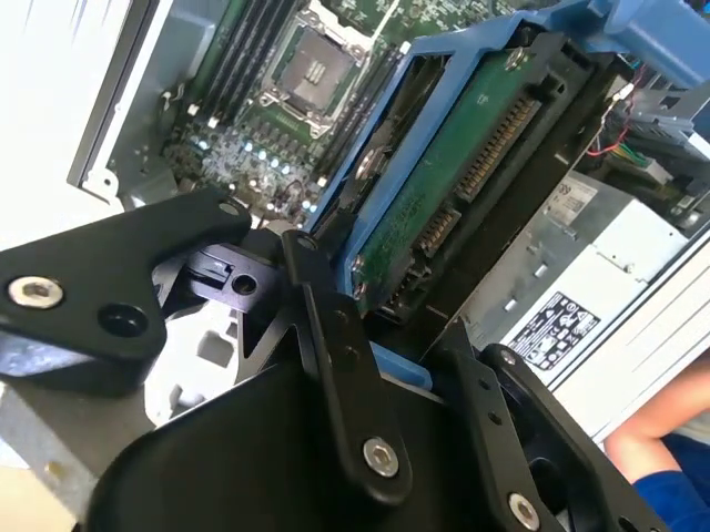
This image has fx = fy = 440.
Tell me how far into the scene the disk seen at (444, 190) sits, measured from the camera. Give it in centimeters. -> Estimated at 10.9 centimeters.
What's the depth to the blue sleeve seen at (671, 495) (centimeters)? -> Close to 70.3 centimeters.
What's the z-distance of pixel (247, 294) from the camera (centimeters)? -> I'd say 11.0 centimeters.
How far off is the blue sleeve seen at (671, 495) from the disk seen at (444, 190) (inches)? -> About 34.1 inches.
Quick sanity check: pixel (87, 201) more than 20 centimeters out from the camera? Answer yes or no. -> yes
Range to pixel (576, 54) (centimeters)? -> Roughly 9.5 centimeters from the viewpoint.
